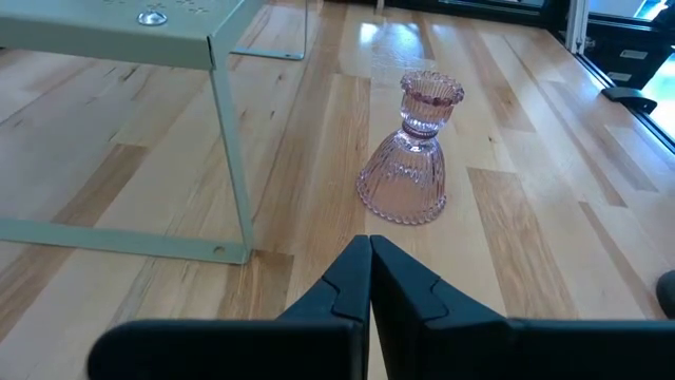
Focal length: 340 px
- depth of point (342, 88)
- 405mm.
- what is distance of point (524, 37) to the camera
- 606mm.
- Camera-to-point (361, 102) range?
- 384mm.
